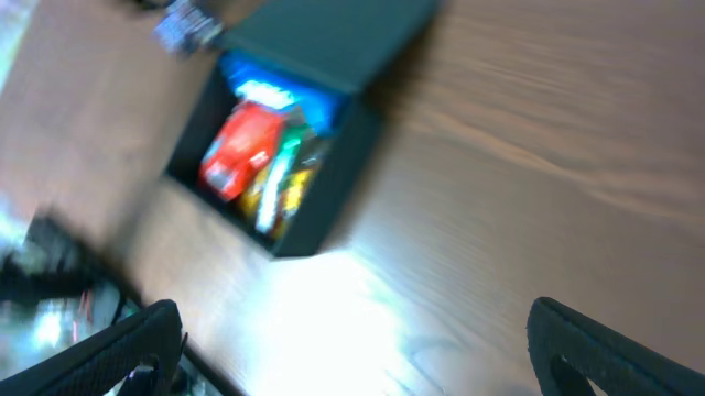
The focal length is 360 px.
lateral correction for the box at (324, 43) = left
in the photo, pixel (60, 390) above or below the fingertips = below
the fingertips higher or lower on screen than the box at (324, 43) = lower
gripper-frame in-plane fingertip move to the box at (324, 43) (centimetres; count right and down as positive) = -3, -6
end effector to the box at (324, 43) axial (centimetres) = 34
